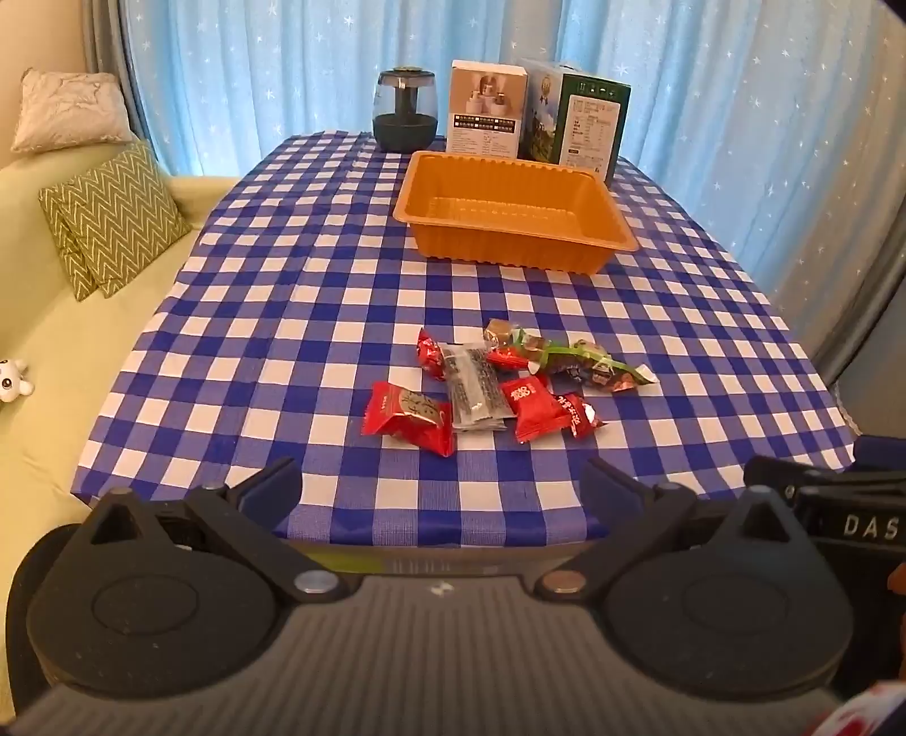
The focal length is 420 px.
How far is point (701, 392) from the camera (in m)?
0.362
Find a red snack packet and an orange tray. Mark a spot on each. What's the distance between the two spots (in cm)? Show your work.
Red snack packet: at (401, 412), depth ≈ 29.0 cm
Orange tray: at (467, 208), depth ≈ 57.8 cm
Gap across the image ≈ 26.1 cm
Depth gap = 57.8 − 29.0 = 28.8 cm
Total distance = √(gap across the image² + depth gap²) = √(26.1² + 28.8²) = 38.9 cm
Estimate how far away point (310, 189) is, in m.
0.605
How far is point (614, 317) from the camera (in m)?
0.434
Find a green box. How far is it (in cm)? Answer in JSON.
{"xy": [573, 121], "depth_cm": 59.7}
